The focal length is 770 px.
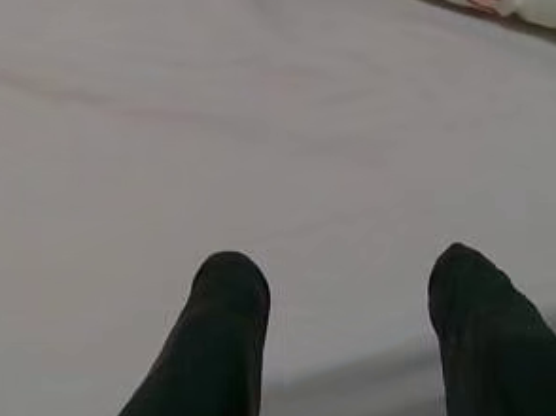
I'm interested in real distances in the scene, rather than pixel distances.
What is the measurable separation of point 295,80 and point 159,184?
0.098m

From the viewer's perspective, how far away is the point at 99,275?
381 millimetres

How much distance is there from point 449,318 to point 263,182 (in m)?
0.312

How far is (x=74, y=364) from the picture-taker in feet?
1.185

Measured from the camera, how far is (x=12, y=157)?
16.43 inches

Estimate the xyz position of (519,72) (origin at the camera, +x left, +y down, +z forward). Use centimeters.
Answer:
(-13.7, -7.6, 43.0)

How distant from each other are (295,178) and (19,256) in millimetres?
144

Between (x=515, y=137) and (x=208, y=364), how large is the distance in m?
0.361

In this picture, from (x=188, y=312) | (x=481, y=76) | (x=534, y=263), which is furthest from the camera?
(x=481, y=76)

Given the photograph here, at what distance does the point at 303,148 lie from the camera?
1.359ft

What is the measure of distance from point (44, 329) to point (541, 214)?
25.0cm

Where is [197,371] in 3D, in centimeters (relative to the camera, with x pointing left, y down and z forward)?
(0.8, 1.6, 8.0)

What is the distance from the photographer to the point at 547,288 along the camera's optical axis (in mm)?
376

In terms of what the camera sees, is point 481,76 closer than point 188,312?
No

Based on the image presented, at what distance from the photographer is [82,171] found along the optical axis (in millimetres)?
412

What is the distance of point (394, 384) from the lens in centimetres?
37.2

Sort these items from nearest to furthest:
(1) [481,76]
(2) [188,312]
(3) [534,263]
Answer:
(2) [188,312], (3) [534,263], (1) [481,76]

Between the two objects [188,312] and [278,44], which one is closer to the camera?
[188,312]

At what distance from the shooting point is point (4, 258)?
387 millimetres

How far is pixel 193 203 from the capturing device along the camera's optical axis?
0.401 meters

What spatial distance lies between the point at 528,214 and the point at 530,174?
0.023m

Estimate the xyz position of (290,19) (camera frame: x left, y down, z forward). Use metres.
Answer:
(-0.008, -0.112, 0.456)

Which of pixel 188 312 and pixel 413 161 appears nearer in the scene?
pixel 188 312
